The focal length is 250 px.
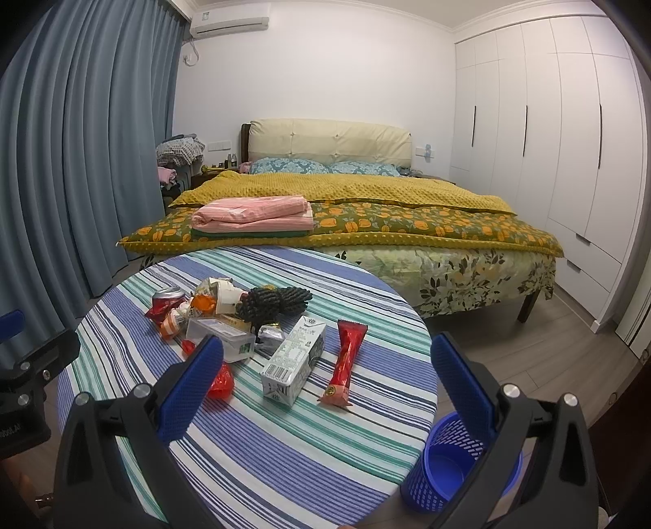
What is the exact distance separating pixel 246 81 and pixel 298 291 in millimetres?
2661

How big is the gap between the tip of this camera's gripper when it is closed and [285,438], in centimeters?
18.8

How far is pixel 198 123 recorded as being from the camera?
2127 millimetres

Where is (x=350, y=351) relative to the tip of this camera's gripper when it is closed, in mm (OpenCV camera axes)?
(31, 69, 177)

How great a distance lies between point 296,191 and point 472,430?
1.113 metres

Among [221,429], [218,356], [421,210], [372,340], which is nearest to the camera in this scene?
[218,356]

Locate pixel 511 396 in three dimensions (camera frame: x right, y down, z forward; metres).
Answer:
(0.061, 0.042, 0.057)

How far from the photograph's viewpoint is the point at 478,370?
0.248ft

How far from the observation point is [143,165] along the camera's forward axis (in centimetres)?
142.1

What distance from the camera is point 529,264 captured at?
2.692ft

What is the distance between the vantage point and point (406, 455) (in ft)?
0.688

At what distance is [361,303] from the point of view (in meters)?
0.469

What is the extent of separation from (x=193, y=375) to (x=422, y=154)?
307.3 cm

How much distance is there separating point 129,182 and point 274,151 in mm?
1371

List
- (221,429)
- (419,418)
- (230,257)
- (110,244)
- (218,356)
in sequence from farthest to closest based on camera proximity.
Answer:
(110,244) > (230,257) > (419,418) > (221,429) > (218,356)

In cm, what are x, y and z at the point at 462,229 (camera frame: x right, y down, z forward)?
(47.8, -13.5, 77.4)

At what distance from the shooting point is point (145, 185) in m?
1.499

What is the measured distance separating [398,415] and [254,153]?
248.6cm

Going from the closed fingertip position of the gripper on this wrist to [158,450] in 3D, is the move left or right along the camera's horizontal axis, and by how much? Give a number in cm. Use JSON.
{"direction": "left", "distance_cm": 4.5}

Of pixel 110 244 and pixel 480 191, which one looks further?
pixel 480 191

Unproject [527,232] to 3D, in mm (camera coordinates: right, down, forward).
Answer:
(933, -164, 869)

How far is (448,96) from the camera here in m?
2.236

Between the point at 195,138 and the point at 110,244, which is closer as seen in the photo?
the point at 110,244

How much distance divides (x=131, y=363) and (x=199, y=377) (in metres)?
0.332

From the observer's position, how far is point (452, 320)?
1101 millimetres

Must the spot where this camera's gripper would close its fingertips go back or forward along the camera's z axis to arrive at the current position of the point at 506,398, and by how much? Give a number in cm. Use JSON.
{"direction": "back", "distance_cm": 7.2}

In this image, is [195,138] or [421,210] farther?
[195,138]
